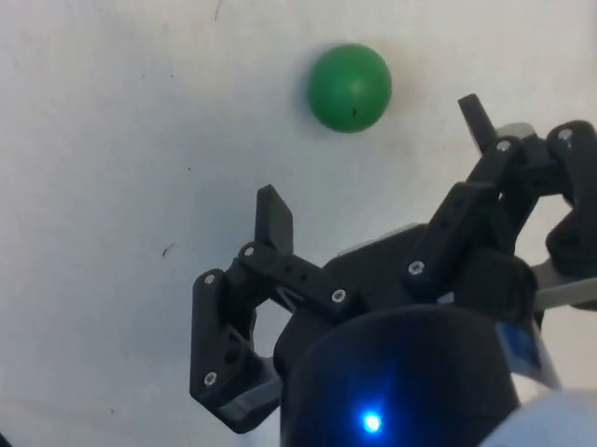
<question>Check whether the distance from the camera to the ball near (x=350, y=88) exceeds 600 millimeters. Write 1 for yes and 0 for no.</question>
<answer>0</answer>
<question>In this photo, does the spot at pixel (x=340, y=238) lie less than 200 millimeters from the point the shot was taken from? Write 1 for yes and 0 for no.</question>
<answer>0</answer>
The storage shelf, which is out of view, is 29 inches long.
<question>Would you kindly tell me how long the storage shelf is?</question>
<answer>The storage shelf is 29 inches long.</answer>
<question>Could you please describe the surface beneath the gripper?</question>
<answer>A whitish surface with small dark marks</answer>
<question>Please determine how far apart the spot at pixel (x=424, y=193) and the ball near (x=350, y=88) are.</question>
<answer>111 millimeters</answer>
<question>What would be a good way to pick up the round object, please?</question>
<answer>Please center it between the two fingers and close them gently so it doesn't roll away.</answer>
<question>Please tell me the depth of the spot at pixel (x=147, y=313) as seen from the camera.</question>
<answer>439 millimeters</answer>
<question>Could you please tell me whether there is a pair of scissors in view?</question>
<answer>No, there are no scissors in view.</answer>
